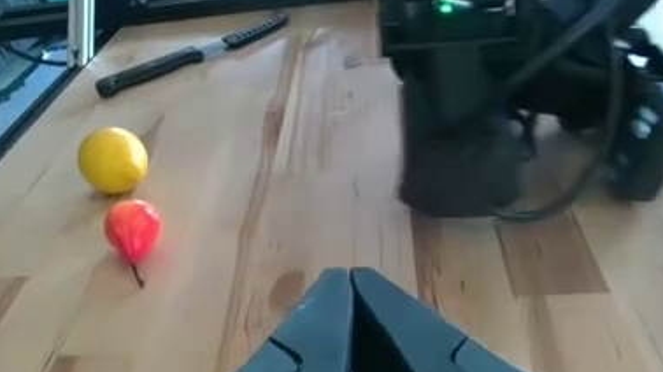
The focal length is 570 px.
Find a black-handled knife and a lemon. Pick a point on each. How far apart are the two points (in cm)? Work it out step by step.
Black-handled knife: pixel (169, 64), depth ≈ 54.4 cm
Lemon: pixel (109, 153), depth ≈ 36.8 cm
Difference across the image ≈ 9.7 cm
Depth difference = 54.4 - 36.8 = 17.6 cm
Total distance = sqrt(difference across the image^2 + depth difference^2) = sqrt(9.7^2 + 17.6^2) = 20.1 cm
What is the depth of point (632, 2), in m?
0.304
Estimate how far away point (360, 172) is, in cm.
36.7
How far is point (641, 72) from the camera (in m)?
0.310
